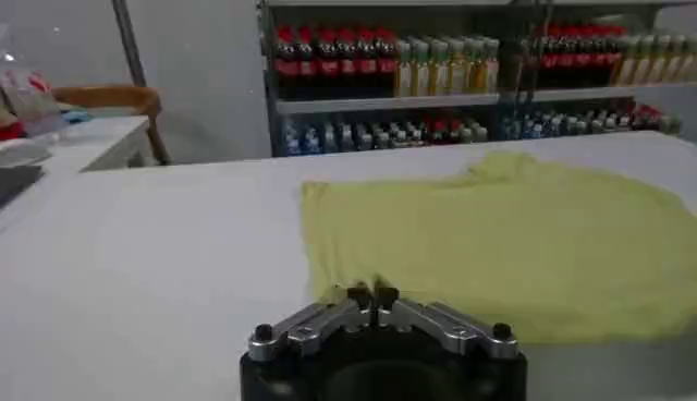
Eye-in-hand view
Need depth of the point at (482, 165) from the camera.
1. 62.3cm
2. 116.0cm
1
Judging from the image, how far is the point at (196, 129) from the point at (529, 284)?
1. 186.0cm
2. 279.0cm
1
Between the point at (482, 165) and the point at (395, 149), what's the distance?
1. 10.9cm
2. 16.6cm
2
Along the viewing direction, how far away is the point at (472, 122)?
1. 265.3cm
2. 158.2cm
2
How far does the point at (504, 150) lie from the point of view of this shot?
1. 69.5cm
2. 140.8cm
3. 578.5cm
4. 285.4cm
1
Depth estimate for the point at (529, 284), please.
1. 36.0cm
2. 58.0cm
1
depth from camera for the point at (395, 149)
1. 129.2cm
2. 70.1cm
2
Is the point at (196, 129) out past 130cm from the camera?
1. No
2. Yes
2
